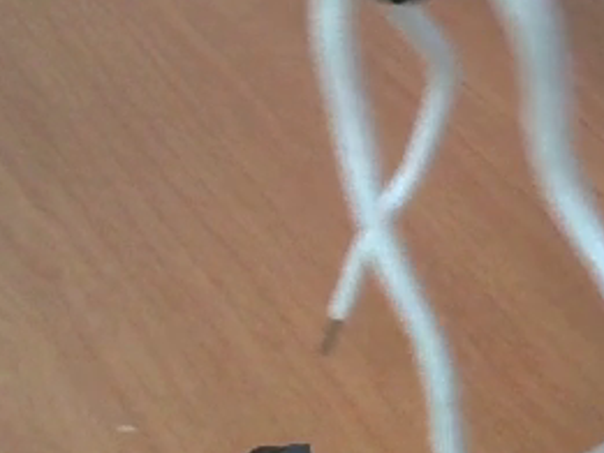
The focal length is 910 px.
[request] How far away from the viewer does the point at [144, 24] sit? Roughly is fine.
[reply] About 390 millimeters
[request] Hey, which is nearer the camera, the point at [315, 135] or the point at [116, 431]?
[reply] The point at [116, 431]
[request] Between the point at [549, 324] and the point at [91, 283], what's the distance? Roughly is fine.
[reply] About 150 millimeters
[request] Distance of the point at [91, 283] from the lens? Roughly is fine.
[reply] About 315 millimeters
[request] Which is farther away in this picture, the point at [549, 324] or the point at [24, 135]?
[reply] The point at [24, 135]
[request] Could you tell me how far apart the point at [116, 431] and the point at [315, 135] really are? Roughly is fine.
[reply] About 120 millimeters
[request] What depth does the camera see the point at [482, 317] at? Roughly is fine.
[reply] About 272 millimeters
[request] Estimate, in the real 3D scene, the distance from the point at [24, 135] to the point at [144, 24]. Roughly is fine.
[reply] About 67 millimeters
